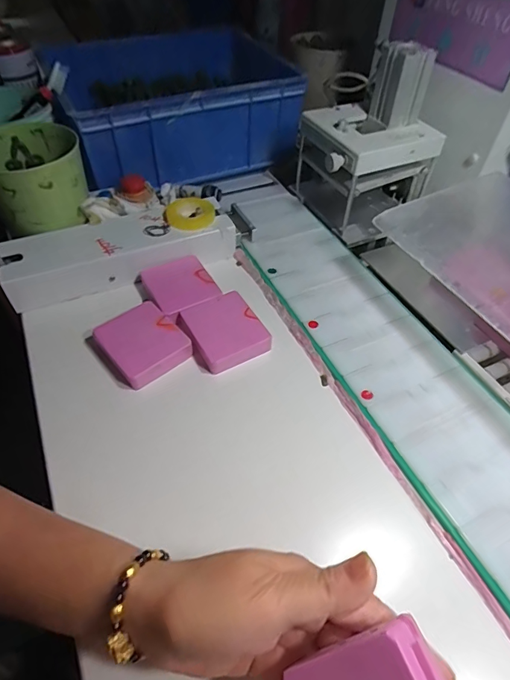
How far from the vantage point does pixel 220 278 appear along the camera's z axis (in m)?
0.519

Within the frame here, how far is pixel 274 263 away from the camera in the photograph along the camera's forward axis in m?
0.511

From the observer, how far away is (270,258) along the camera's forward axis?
1.690 ft

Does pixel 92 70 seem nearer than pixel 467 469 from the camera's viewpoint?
No

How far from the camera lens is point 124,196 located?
52.5 centimetres

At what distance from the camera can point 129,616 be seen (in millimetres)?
205

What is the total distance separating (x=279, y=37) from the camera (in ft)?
3.486

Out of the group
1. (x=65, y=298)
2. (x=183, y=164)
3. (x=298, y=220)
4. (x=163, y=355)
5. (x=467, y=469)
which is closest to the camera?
(x=467, y=469)

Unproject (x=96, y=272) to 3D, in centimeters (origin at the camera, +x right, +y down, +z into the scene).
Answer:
(-17.2, -7.4, 45.2)

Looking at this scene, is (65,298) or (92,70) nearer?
(65,298)

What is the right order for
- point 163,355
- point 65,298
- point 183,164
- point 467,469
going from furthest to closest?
point 183,164
point 65,298
point 163,355
point 467,469

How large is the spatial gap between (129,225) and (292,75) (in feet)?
1.051

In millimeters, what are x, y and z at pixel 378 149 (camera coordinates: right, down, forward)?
(140, -216, 472)

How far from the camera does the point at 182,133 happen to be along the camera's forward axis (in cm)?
57.5

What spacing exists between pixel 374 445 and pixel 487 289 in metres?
0.160

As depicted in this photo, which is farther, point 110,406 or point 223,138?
point 223,138

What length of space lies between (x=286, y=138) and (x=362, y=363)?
42.1cm

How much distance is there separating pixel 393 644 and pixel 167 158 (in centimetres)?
60.3

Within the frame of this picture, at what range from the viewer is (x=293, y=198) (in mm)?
604

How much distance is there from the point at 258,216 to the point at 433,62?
10.46 inches

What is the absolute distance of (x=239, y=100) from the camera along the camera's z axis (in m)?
0.573

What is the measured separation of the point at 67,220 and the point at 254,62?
0.505 meters

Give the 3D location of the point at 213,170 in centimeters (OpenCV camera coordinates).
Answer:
(-6.4, -25.9, 63.8)
